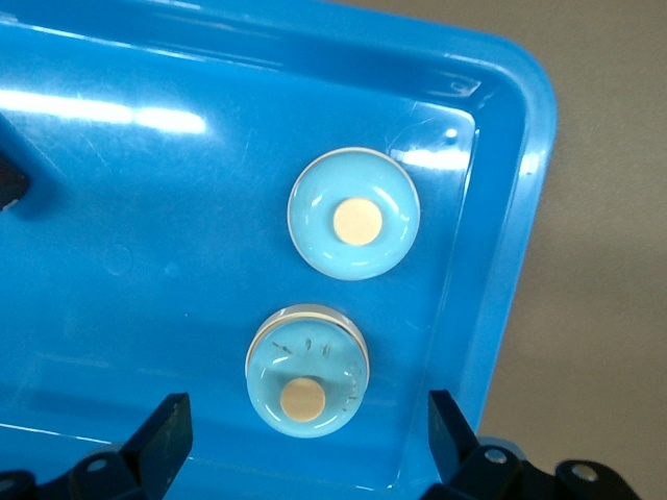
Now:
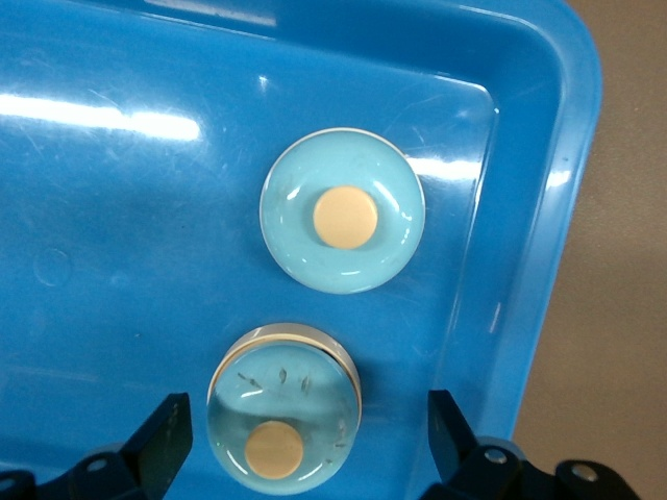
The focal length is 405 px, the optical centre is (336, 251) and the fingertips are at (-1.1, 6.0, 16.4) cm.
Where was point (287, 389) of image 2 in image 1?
[311, 354]
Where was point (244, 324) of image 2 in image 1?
[274, 305]
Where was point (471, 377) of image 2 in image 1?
[456, 349]
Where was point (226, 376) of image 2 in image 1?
[263, 344]
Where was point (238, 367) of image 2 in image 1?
[272, 337]
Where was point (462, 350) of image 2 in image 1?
[449, 327]
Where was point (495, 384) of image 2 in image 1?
[474, 354]
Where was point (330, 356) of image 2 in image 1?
[344, 330]
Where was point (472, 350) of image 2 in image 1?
[457, 327]
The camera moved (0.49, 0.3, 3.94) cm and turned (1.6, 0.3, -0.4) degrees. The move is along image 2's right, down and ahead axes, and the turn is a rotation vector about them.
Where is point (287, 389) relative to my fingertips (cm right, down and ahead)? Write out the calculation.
Same point in image 1: (311, 354)
Lens distortion: small
Corrected for the turn = (311, 354) rotated by (-1.6, -0.3, 0.4) degrees = (308, 366)
Shift in y = 366 − 389 = -23 px
Pixels from centre = 366 − 251 = 115 px
Depth = (focal length × move down − pixels from centre × move ahead) ÷ shift = (405 × 0.3 − 115 × 3.94) ÷ (-23) = (121.5 − 453.1) ÷ (-23) = -331.6 ÷ (-23) = 14.4 cm
Right of the camera = (x − centre x) × depth ÷ focal length = (287 − 336) × 14.4 ÷ 405 = -1.7 cm
Down from the camera = (y − centre y) × depth ÷ focal length = (389 − 251) × 14.4 ÷ 405 = 4.9 cm
From the fingertips = (right, down, depth) − fingertips = (-1.7, 4.9, 14.4) − (-1.1, 6.0, 16.4) = (-0.6, -1.1, -2.0) cm
Is that point where the fingertips would close? maybe
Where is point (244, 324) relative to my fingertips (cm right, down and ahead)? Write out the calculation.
Same point in image 1: (274, 305)
Lens distortion: small
Corrected for the turn = (274, 305) rotated by (-1.6, -0.3, 0.4) degrees = (271, 316)
Shift in x = 271 − 244 = 27 px
Pixels from centre = 271 − 336 = -65 px
Depth = (focal length × move right − pixels from centre × move ahead) ÷ shift = (405 × 0.49 − (-65) × 3.94) ÷ 27 = (198.45 − (-256.1)) ÷ 27 = 454.55 ÷ 27 = 16.8 cm
Right of the camera = (x − centre x) × depth ÷ focal length = (244 − 336) × 16.8 ÷ 405 = -3.8 cm
Down from the camera = (y − centre y) × depth ÷ focal length = (324 − 251) × 16.8 ÷ 405 = 3.0 cm
From the fingertips = (right, down, depth) − fingertips = (-3.8, 3.0, 16.8) − (-1.1, 6.0, 16.4) = (-2.7, -3.0, 0.4) cm
Is that point where the fingertips would close? no
